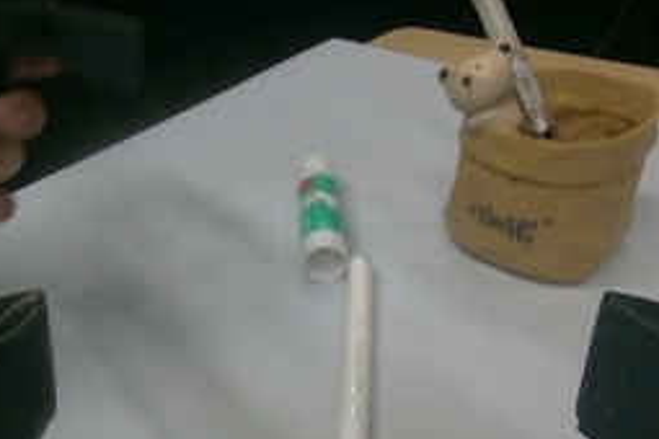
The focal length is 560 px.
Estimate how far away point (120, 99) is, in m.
0.516
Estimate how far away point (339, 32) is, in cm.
63.5
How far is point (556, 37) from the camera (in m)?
1.321
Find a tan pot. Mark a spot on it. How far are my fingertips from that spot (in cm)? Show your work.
Where the fingertips would meet: at (302, 316), depth ≈ 11.2 cm
Tan pot: at (541, 200), depth ≈ 23.9 cm
Ahead = object depth − fingertip depth = 23.9 − 11.2 = 12.7 cm
Right of the fingertips ≈ 11.2 cm
Down from the fingertips ≈ -4.2 cm
Straight-line distance = √(ahead² + right² + down²) = √(12.7² + 11.2² + (-4.2)²) = 17.4 cm
